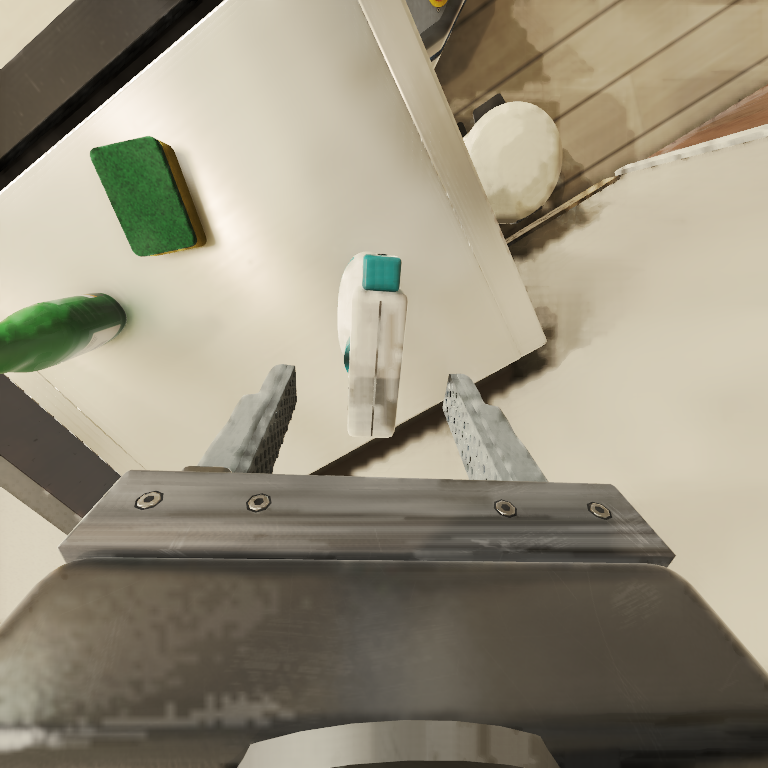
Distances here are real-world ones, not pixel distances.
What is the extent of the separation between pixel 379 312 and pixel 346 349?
57 millimetres

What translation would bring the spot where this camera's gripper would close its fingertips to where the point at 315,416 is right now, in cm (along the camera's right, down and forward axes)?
(-8.7, 4.2, 29.7)

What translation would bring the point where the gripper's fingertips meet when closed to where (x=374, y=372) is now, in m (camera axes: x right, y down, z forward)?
(0.001, -0.007, -0.009)

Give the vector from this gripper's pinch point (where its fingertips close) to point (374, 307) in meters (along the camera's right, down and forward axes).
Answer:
(0.002, -0.034, -0.022)

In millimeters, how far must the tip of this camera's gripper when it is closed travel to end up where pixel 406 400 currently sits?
299

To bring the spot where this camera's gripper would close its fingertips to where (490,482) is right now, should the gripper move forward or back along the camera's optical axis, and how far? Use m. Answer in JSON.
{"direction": "back", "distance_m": 0.086}

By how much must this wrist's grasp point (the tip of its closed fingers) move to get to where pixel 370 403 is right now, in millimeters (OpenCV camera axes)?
(-1, 8, -2)

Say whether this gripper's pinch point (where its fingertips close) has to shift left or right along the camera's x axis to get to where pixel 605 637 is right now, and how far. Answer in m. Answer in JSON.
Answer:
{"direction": "right", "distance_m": 0.038}

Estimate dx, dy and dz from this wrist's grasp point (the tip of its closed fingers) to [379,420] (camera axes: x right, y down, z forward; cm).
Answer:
(0.4, 1.6, 0.2)

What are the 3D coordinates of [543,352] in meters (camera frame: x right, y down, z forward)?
(0.237, -0.047, 0.506)

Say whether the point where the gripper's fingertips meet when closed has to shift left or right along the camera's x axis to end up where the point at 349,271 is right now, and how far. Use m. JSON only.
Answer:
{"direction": "left", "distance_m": 0.023}

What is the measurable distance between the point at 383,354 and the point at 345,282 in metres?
0.153

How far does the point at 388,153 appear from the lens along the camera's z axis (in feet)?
1.147

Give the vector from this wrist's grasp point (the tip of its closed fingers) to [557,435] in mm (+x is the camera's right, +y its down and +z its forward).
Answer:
(190, 53, 197)

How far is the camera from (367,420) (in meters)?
0.166

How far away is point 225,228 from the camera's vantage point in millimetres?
368

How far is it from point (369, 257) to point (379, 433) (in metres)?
0.083

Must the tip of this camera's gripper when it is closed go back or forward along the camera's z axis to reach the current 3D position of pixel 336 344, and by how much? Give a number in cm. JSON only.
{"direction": "forward", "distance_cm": 26.0}

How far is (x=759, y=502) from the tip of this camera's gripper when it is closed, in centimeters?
26.9

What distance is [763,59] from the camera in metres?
1.054
